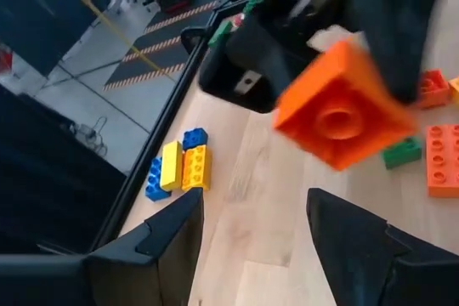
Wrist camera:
Query: Between saying the small orange block at pixel (452, 178) is on the photo's right and saying it is on the photo's left, which is accurate, the first or the second?
Result: the first
Query: Cutting the photo along a vertical line between the small orange block at pixel (452, 178) and the yellow block at pixel (172, 154), which half, right or left, would the small orange block at pixel (452, 178) end up in?
Result: right
Query: In the camera's view, should the gripper head right or left to get from the green block at pixel (403, 152) to the yellow block at pixel (172, 154)?
Result: left
Query: Leaving out the nearer of the yellow block at pixel (172, 154) and the green block at pixel (403, 152) to the camera, is the green block at pixel (403, 152) the one left?
Result: no
Query: If the gripper traveled in a straight line from the camera to each object, which trip would be longer, the yellow block at pixel (172, 154) or the green block at pixel (403, 152)?
Result: the yellow block
